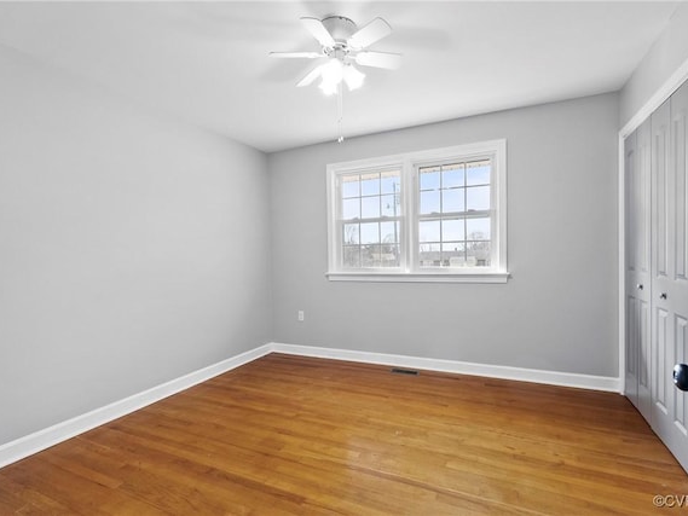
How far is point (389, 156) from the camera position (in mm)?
4006

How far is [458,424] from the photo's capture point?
264 centimetres

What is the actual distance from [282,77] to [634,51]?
2.42 metres

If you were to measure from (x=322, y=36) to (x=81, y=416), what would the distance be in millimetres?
3021

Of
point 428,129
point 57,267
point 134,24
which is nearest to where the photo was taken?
point 134,24

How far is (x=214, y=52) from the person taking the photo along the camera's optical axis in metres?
2.42

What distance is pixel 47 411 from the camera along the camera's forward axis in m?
2.47

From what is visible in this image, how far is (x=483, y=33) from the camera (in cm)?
227

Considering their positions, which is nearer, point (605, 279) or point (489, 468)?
point (489, 468)

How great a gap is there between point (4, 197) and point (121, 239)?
785mm

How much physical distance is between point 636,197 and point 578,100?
40.6 inches

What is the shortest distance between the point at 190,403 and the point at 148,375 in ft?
1.43

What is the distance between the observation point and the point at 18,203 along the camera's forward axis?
7.67ft

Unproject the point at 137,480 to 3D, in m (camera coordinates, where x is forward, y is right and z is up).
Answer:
(2.08, -1.17, -1.26)

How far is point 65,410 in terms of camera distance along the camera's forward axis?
8.43 ft

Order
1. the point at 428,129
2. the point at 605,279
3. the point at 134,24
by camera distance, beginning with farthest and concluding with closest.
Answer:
1. the point at 428,129
2. the point at 605,279
3. the point at 134,24

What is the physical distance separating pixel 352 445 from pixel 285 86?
8.76 feet

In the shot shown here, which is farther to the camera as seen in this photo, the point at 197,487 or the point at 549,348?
the point at 549,348

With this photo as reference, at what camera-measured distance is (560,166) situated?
3297 mm

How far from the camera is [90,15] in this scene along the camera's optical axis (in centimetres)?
203

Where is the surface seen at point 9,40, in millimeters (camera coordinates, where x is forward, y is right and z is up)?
(2229, -2033, 1322)

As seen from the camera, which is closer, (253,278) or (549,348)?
(549,348)

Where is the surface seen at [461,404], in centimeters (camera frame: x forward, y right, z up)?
(298, 94, -118)
